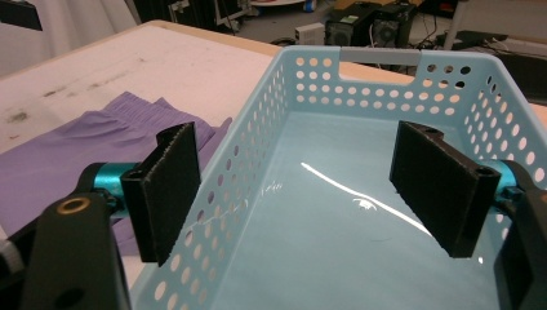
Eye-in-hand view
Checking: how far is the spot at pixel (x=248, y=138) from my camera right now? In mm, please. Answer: Approx. 241 mm.
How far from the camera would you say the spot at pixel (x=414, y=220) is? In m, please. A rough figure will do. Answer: Approx. 0.24 m.
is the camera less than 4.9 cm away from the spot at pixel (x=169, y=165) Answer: No.
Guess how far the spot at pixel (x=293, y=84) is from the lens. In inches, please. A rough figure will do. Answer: Approx. 13 in.
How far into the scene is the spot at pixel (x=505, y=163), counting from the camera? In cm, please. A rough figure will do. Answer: Approx. 8 cm.
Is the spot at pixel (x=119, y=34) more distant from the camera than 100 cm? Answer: No.
